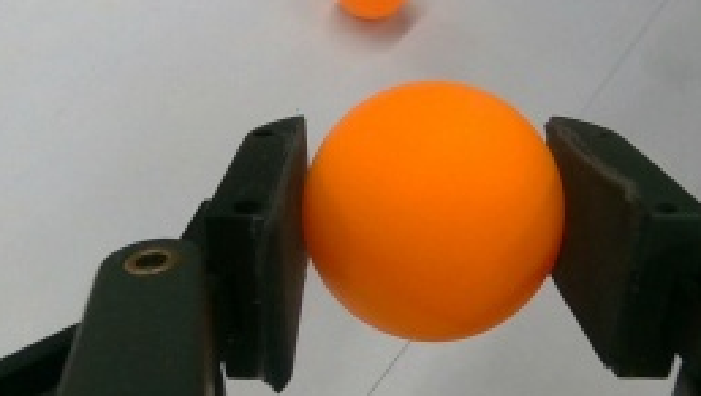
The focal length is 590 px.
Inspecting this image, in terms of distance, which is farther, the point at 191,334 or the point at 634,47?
the point at 634,47

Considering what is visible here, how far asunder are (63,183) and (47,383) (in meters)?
0.187

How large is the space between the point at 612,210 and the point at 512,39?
230 millimetres

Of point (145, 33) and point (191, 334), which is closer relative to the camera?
point (191, 334)

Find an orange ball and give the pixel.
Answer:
(433,210)

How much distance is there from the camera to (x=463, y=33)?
0.296m

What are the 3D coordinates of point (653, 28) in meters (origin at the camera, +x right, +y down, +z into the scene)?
(0.159, -0.089, 0.301)

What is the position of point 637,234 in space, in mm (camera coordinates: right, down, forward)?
(39, 5, 77)

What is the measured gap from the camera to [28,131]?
25.8cm

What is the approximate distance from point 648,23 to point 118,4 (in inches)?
10.70

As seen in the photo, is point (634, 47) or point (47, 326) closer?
point (47, 326)

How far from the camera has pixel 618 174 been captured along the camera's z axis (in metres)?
0.085

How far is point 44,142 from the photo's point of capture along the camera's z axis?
25.5 cm

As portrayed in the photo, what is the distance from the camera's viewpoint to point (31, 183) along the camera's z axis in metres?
0.244

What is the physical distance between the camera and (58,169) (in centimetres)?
24.8

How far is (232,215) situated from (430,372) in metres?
0.142

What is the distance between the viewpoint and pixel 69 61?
28.2 cm

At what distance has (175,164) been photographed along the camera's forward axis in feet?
0.819
